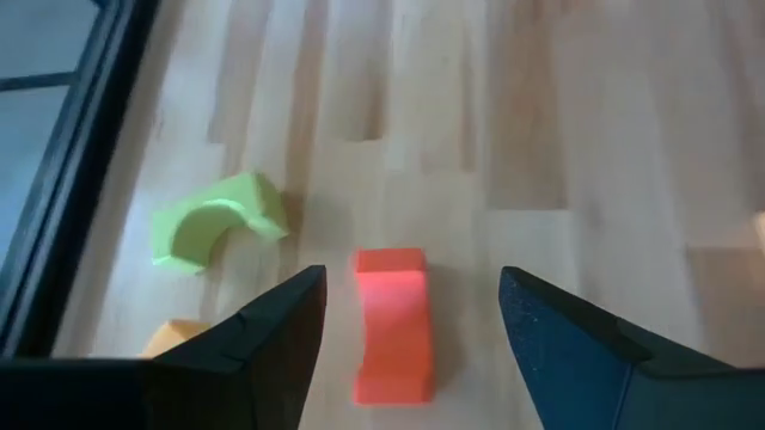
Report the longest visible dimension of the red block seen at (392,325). 6.1 cm or so.
